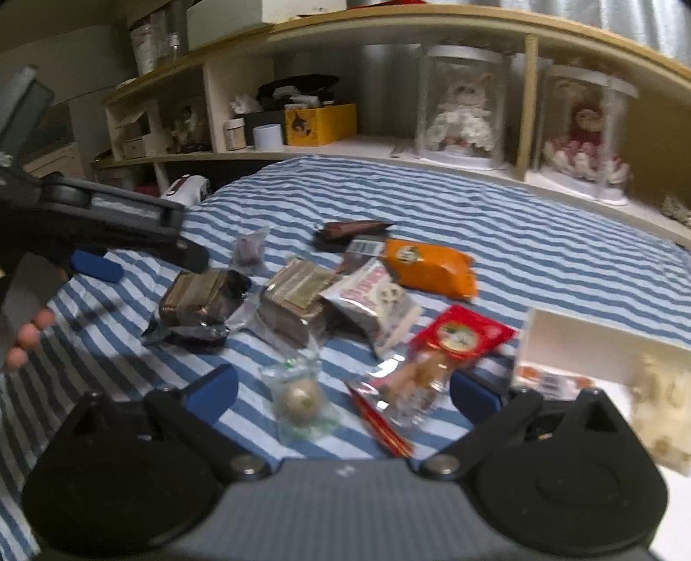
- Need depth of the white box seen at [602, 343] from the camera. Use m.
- 0.189m
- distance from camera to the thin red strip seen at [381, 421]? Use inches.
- 7.2in
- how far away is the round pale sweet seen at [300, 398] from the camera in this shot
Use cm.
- 19.1cm
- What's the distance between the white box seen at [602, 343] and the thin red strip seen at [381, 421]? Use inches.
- 7.0in
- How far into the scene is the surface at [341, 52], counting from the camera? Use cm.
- 75.7cm
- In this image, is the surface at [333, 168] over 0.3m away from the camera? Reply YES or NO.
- YES
